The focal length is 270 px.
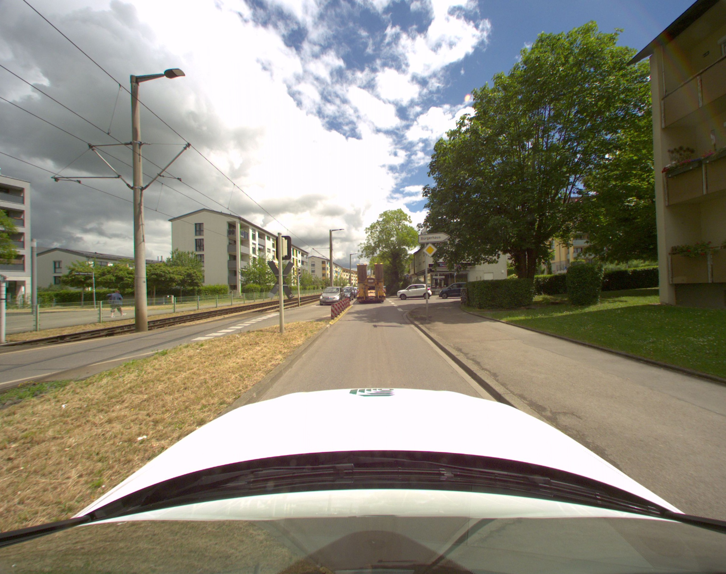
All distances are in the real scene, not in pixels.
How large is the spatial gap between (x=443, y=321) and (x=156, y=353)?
8.80 m

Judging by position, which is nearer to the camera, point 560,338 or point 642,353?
point 642,353

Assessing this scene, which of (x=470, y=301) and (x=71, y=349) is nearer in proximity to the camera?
(x=71, y=349)

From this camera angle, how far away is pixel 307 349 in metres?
6.55

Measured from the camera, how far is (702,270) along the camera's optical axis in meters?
8.70

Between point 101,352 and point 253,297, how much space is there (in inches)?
996

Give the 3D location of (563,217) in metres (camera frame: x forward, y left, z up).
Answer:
(11.92, -8.55, 2.92)

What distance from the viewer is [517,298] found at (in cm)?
1335

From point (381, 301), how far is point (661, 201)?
1851cm

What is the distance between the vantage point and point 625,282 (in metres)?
20.2

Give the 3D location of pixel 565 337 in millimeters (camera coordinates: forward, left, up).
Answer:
(6494, -4711, -1222)

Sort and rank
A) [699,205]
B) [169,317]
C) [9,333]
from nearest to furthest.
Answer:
[699,205] < [9,333] < [169,317]

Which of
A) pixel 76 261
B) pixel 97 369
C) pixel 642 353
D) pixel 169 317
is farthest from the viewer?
pixel 76 261

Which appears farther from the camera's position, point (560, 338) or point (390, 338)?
point (390, 338)

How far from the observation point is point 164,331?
385 inches

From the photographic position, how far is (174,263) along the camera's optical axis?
36830 mm

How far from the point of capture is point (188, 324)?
42.6 feet

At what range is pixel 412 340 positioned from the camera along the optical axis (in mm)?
7517

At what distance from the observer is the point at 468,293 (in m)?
15.9

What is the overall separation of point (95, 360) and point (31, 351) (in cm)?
280

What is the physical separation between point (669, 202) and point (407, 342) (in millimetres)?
10747

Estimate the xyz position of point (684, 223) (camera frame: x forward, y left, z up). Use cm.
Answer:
(974, -1133, 219)

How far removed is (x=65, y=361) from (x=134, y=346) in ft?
4.76
